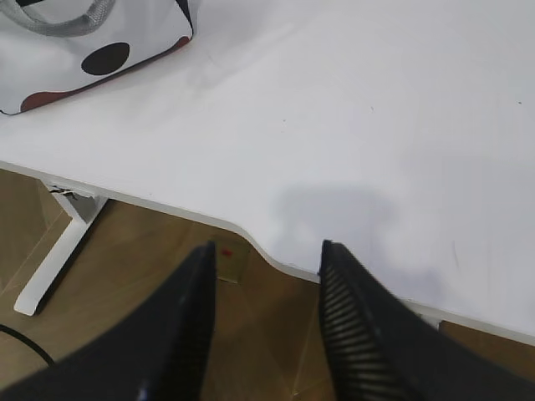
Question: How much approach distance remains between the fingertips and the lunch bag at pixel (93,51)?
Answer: Still 35 cm.

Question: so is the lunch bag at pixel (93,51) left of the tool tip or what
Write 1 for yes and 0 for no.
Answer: 1

